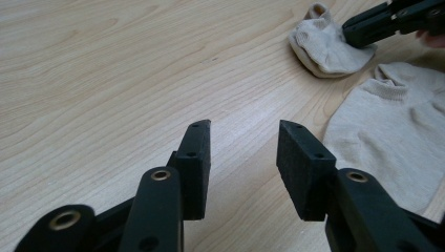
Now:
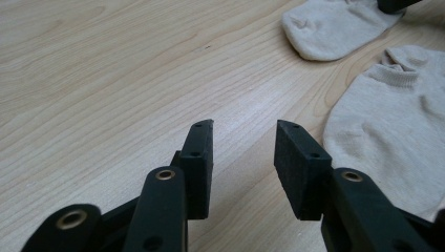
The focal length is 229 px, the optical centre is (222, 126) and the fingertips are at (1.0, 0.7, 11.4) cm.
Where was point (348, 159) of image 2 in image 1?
[346, 164]
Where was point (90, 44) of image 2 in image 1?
[105, 53]
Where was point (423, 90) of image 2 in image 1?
[412, 103]
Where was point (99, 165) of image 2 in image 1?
[115, 166]
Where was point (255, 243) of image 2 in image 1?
[262, 239]
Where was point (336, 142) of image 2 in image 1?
[334, 148]
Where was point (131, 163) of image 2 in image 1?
[146, 164]
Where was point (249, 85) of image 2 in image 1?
[254, 95]
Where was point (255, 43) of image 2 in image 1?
[259, 56]
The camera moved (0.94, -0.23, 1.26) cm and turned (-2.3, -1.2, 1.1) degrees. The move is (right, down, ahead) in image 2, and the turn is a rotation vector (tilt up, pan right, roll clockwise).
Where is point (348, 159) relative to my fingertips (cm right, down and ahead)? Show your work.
Match in image 1: (346, 164)
Lens distortion: small
Corrected for the turn = (346, 164) rotated by (2.3, 1.2, -1.1) degrees = (352, 153)
Disparity in y = 153 - 159 = -6 px, too small to triangulate
Depth by eye ≈ 15.0 cm
Right of the camera ≈ 8.4 cm
Down from the camera ≈ 2.2 cm
From the fingertips = (right, down, depth) - fingertips = (8.4, 2.2, 15.0) - (1.0, 0.7, 11.4) = (7.4, 1.5, 3.6) cm
Would the fingertips close on that exact spot? no
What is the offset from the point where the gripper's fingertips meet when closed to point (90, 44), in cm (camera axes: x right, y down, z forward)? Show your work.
Match in image 1: (105, 53)
Lens distortion: small
Corrected for the turn = (105, 53) rotated by (2.3, 1.2, -1.1) degrees = (108, 46)
Disparity in x = 108 - 90 = 18 px
Pixels from centre = 108 - 222 = -114 px
Depth = (focal length * move right - pixels from centre * move ahead) / disparity = (229 * 0.94 - (-114) * 1.26) / 18 = (215.26 - (-143.64)) / 18 = 358.9 / 18 = 19.9 cm
Right of the camera = (x - centre x) * depth / focal length = (90 - 222) * 19.9 / 229 = -11.5 cm
Down from the camera = (y - centre y) * depth / focal length = (44 - 126) * 19.9 / 229 = -7.1 cm
From the fingertips = (right, down, depth) - fingertips = (-11.5, -7.1, 19.9) - (1.0, 0.7, 11.4) = (-12.5, -7.8, 8.5) cm
Would the fingertips close on that exact spot? no
